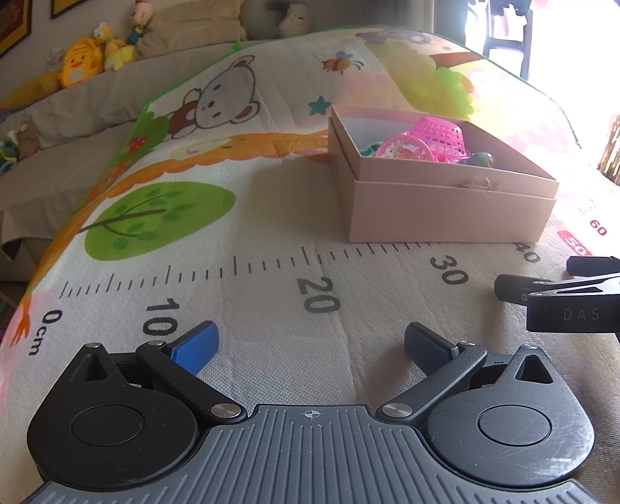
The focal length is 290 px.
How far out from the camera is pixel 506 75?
0.414 metres

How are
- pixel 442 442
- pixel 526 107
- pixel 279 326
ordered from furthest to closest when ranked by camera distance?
1. pixel 526 107
2. pixel 279 326
3. pixel 442 442

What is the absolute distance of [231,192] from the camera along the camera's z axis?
0.282 metres

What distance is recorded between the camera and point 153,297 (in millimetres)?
171

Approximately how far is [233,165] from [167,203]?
0.099 m

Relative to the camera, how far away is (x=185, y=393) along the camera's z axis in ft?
0.216

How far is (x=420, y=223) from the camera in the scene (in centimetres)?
20.6

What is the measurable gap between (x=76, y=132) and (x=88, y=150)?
1.638 ft

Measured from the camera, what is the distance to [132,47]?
829 mm

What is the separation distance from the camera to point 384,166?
0.587ft

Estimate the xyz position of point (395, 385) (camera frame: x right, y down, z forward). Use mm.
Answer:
(42, 65, 130)

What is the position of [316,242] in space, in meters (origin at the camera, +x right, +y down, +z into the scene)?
(0.005, -0.010, 0.219)

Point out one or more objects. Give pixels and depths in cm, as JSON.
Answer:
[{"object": "printed play mat", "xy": [233, 240], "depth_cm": 22.0}]

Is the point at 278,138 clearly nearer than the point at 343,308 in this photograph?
No

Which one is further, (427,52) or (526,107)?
(427,52)

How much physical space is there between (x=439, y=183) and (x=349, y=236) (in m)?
0.078

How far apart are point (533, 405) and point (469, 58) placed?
2.136 feet

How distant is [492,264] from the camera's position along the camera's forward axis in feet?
0.653
